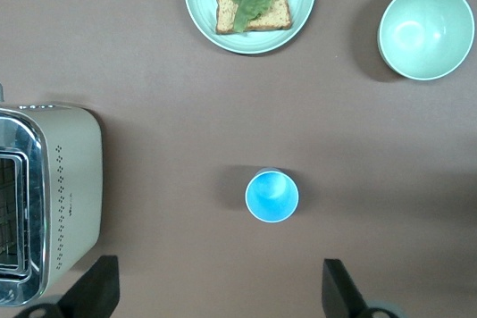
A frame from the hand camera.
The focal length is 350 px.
[request] Would the gripper's fingertips stop short of the toaster seen at (30, 161) on a forward move of 0.2 m? Yes or no?
[reply] yes
[request] The toaster seen at (30, 161) doesn't move. Which way, right or left, does the bright cup seen at (271, 196) need to travel in the image to reach it?
[reply] left
[request] After a forward step of 0.22 m, would the gripper's fingertips sit short of the bright cup seen at (271, 196)? Yes or no?
[reply] yes
[request] Which vertical direction, in this photo, should the gripper move to put distance between itself and the toaster seen at (30, 161)?
[reply] down
